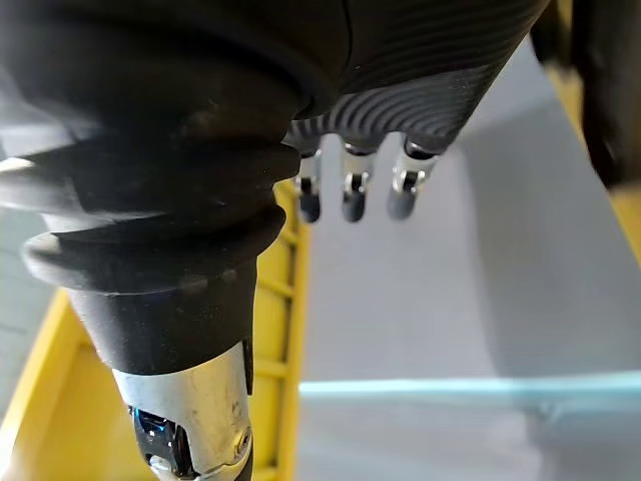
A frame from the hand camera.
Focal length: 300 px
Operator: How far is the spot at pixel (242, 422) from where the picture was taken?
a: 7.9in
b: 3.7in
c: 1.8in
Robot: b: 3.7in
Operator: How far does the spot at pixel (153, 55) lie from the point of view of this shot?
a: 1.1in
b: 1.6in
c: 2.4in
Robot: b: 1.6in
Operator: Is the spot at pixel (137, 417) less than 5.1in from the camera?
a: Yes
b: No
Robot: a: Yes
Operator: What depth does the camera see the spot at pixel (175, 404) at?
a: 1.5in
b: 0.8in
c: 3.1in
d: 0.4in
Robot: c: 3.1in
